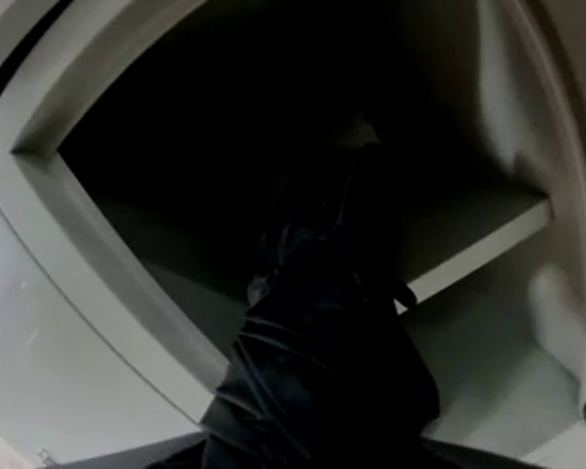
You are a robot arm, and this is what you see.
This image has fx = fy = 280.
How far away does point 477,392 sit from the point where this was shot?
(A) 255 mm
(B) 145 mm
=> A
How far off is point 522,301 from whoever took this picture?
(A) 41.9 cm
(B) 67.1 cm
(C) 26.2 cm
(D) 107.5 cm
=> C
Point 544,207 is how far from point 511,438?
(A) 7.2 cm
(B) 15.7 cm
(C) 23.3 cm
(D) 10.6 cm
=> C
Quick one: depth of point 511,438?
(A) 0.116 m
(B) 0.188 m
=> B
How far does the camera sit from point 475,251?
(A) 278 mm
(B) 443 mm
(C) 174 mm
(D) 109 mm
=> C
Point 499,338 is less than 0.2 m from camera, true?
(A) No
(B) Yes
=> A
